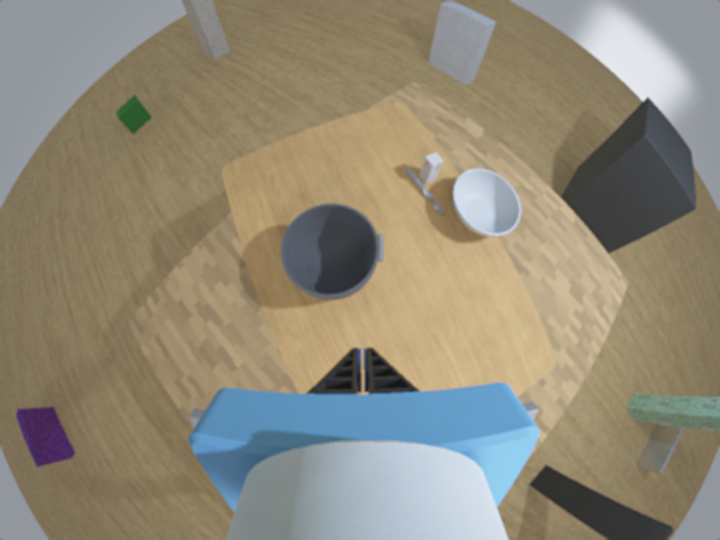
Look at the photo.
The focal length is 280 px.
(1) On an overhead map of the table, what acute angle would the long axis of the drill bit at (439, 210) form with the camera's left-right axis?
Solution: 57 degrees
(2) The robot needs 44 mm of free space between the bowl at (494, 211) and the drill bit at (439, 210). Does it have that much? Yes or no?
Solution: No
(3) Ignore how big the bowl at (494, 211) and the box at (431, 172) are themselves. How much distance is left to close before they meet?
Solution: 37 mm
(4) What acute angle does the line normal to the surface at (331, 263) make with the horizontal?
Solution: 90 degrees
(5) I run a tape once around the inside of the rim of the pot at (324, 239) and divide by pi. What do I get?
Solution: 127 mm
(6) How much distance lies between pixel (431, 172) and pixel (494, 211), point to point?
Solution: 146 mm
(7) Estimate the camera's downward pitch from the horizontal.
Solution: 75 degrees
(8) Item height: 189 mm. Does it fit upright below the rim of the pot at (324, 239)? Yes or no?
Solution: No
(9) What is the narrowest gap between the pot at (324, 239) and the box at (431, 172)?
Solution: 164 mm
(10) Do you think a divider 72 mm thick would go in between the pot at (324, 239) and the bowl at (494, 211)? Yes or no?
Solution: Yes
